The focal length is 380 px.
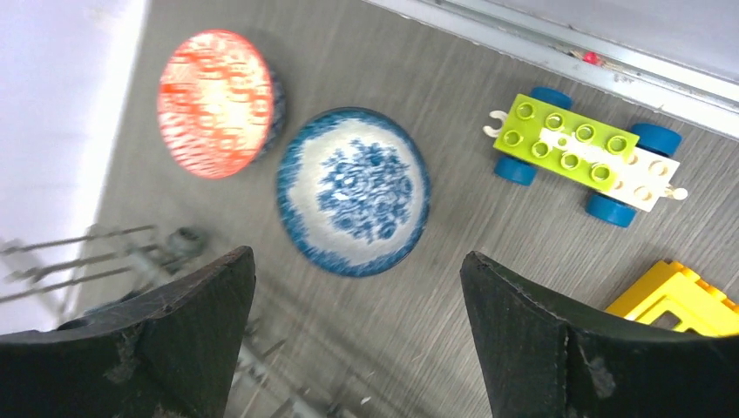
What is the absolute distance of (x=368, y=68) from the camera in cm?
30.8

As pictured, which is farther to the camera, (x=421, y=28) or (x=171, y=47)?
(x=171, y=47)

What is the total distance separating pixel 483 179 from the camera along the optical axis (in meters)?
0.28

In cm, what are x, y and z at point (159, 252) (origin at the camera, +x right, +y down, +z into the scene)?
(-22.2, 4.2, 40.5)

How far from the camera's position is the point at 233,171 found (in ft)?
0.99

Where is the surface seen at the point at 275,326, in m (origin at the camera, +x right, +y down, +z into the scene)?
(-0.087, 0.111, 0.370)

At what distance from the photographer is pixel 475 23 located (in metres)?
0.28

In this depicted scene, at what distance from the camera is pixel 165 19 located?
1.295 feet

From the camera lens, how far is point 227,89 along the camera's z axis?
13.69 inches

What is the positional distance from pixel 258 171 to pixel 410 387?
0.786 feet

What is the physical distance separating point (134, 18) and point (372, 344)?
0.43m

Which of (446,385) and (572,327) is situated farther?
(446,385)

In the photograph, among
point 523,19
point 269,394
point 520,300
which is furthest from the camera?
point 269,394

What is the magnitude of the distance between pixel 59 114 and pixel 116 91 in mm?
61

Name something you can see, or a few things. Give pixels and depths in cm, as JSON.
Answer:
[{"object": "blue-and-white bowl", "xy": [354, 191], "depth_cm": 31.2}, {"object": "red bowl", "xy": [216, 102], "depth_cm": 35.0}]

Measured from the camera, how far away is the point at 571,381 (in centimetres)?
7.2

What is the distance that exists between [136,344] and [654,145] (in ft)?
0.87

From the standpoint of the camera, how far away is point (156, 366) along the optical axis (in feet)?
0.26
